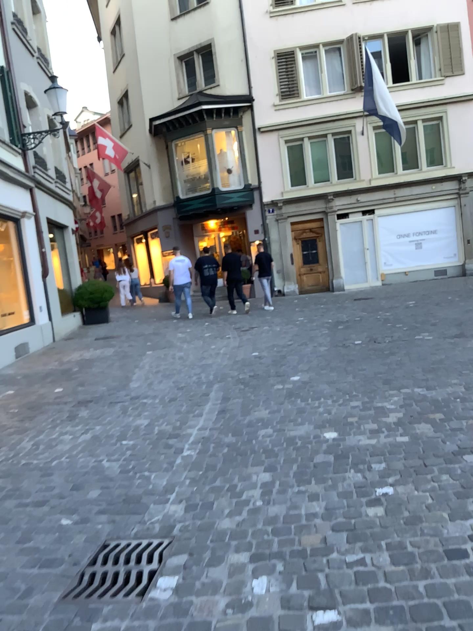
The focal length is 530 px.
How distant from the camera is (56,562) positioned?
2.45 m

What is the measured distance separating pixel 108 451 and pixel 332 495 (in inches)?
71.5

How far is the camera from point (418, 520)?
7.70 ft

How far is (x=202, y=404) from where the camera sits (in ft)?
15.9

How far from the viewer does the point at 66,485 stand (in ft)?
10.8

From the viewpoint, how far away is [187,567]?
7.48 ft

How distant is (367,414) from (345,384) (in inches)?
36.5

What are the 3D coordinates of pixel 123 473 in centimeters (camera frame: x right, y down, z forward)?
(-72, 106, 340)

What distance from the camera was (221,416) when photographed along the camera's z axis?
438 cm

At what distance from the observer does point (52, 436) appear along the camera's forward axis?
14.1 ft

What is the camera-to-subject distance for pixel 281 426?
3908 mm

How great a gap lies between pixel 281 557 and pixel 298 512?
37 centimetres

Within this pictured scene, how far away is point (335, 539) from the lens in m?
2.30

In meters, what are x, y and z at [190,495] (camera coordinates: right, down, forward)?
(-0.26, 1.05, 2.96)

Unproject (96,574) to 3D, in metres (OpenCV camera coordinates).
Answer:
(-0.62, 1.19, 2.35)

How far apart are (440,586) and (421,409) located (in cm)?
205
